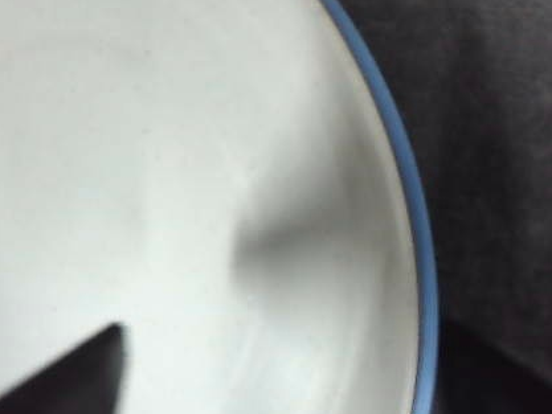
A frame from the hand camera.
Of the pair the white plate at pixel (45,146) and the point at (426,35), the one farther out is the white plate at pixel (45,146).
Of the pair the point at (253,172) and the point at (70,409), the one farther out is the point at (253,172).
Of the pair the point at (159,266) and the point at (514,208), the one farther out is the point at (159,266).
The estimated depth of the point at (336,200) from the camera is 12.9 centimeters.
